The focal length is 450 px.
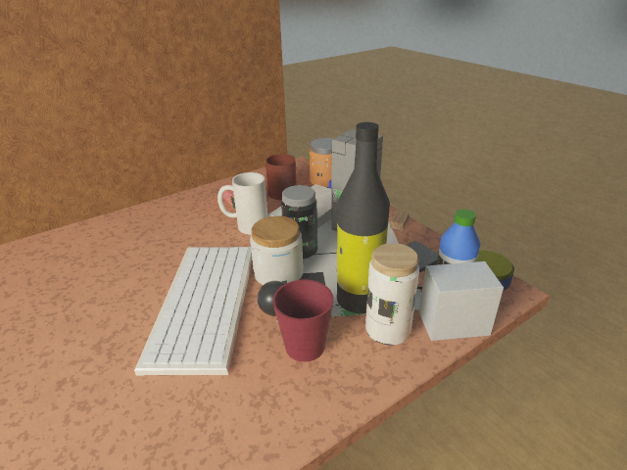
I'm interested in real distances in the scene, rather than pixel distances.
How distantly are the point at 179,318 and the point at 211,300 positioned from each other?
0.060 metres

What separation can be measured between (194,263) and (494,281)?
1.678 feet

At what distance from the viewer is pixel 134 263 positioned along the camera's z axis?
0.855 metres

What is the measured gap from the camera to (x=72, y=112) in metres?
0.975

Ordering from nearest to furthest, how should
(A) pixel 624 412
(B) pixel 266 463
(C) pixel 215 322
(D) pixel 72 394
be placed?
(B) pixel 266 463 < (D) pixel 72 394 < (C) pixel 215 322 < (A) pixel 624 412

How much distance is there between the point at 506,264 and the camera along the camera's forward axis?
2.535 feet

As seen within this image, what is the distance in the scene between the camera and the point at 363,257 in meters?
0.665

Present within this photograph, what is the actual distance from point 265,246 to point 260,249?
11 mm

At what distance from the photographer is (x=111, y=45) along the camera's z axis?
0.963 meters

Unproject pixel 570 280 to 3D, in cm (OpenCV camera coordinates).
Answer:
(114.8, 20.3, 199.8)

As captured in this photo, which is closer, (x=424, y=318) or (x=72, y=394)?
(x=72, y=394)

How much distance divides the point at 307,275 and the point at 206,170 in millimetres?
560

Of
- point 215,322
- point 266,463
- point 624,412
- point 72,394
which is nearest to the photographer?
point 266,463

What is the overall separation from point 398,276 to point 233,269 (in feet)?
1.100

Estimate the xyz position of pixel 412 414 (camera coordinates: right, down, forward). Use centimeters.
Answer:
(32.1, 58.1, 144.6)

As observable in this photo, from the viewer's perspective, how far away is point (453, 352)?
0.655m

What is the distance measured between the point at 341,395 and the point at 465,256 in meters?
0.278

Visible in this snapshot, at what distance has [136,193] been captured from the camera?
3.741 feet

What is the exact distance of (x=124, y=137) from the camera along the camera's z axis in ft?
3.488

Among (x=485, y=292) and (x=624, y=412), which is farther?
(x=624, y=412)

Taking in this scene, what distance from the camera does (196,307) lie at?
2.377ft

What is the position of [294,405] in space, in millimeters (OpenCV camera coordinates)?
(-25, 224, 585)

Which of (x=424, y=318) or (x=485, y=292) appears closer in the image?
(x=485, y=292)
